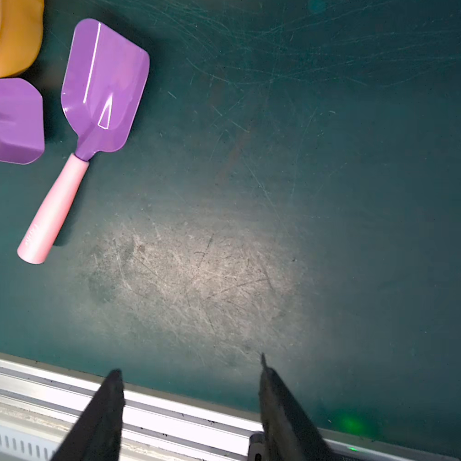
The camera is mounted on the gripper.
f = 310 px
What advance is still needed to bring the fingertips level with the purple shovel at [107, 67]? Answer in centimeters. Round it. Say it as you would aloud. Twenty-one centimetres.
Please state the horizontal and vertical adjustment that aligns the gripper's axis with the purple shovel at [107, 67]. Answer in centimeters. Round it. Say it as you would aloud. Left by six centimetres, up by eight centimetres.
